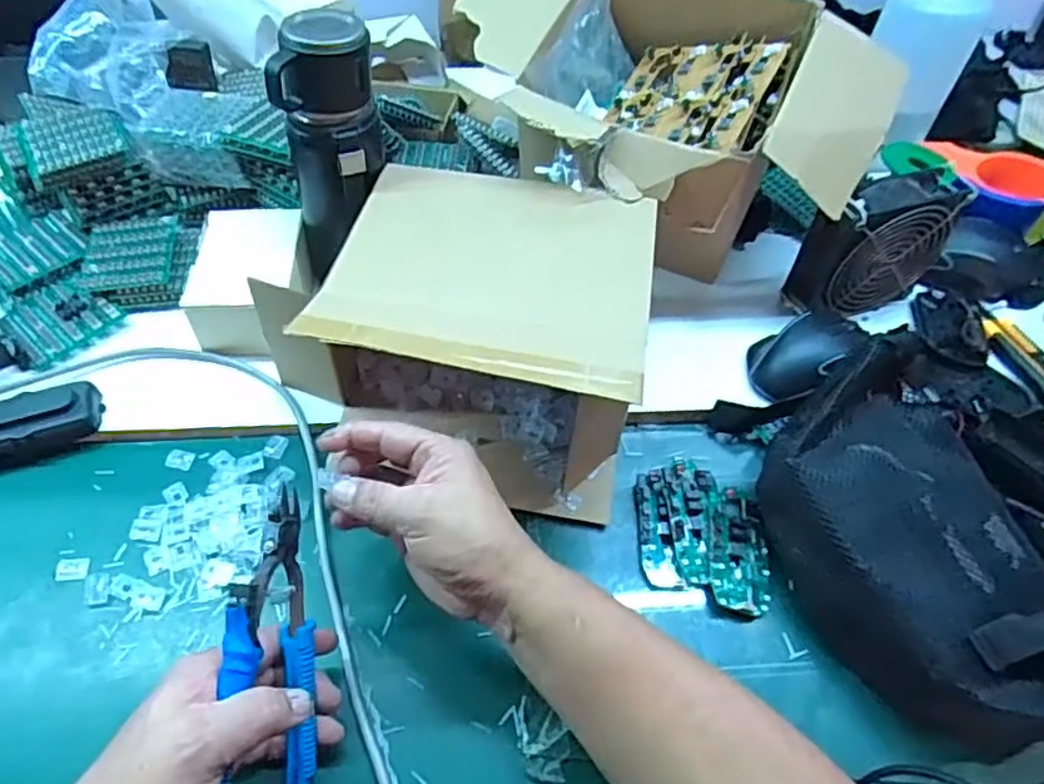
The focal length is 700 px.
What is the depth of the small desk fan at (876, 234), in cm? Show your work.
Endpoints: (921, 170), (844, 316)
True size ≈ 14.5 cm
Apparent size = √((921 - 844)² + (316 - 170)²) = 165 px
Distance from the camera = focal length × true size / apparent size = 700 × 14.5 / 165 = 61.5 cm
